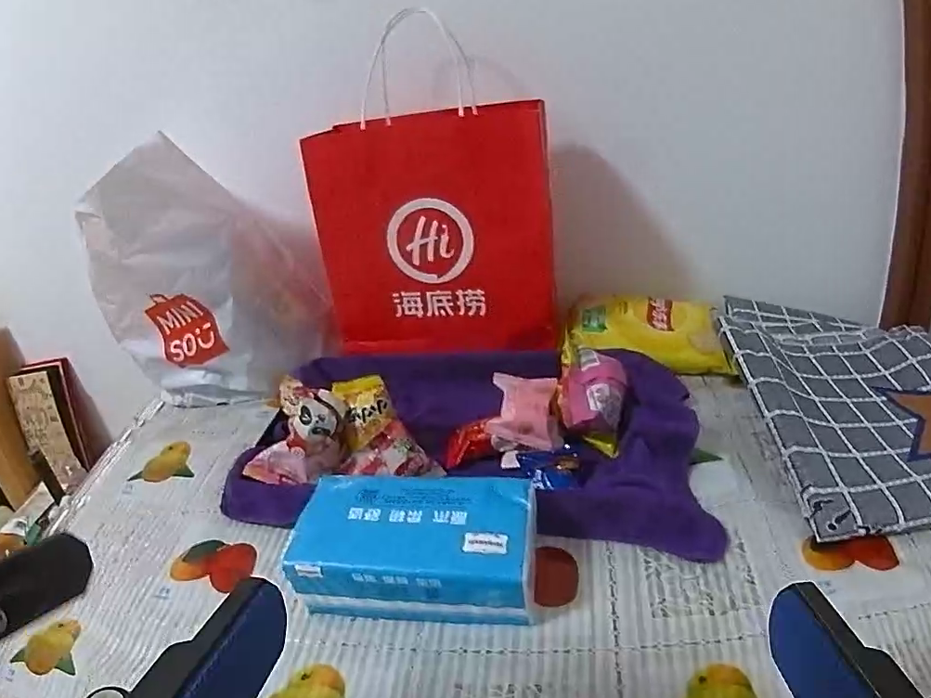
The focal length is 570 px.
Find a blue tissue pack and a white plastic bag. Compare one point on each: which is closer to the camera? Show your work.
Blue tissue pack: pixel (375, 544), depth ≈ 33.3 cm
White plastic bag: pixel (204, 292), depth ≈ 49.4 cm
Compare the depths: 33.3 < 49.4
Answer: blue tissue pack
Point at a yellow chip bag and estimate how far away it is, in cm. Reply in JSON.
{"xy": [369, 406], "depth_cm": 43.5}
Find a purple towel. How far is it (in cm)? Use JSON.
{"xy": [638, 498], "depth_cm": 38.5}
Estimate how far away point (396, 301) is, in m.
0.551
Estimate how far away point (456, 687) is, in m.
0.311
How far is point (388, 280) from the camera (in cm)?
53.8
